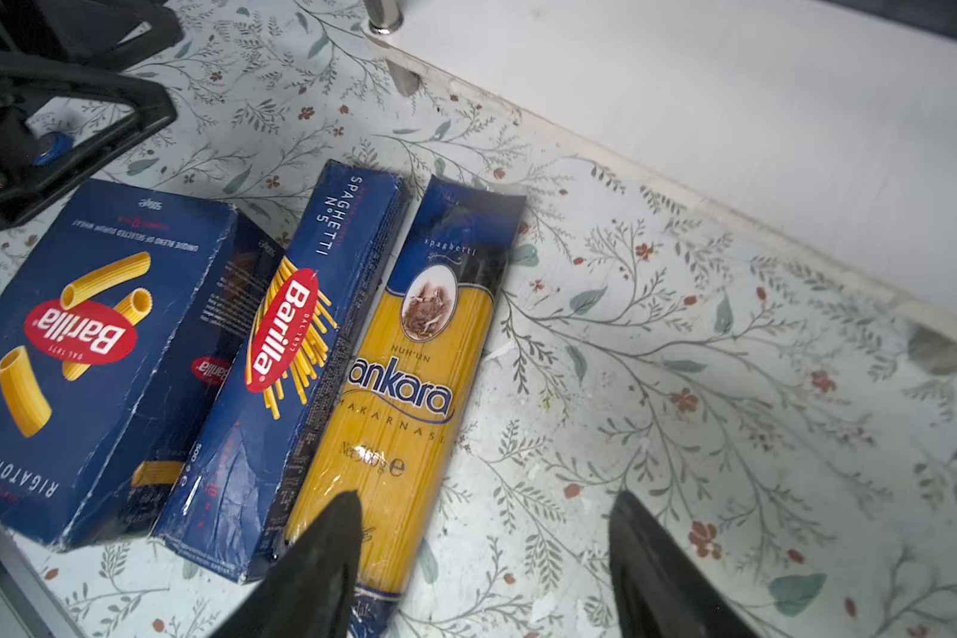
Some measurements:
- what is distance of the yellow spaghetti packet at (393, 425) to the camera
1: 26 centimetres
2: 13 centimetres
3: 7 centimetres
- 1
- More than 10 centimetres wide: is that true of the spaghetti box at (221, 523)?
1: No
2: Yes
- 1
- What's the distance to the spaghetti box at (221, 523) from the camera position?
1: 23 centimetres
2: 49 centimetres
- 1
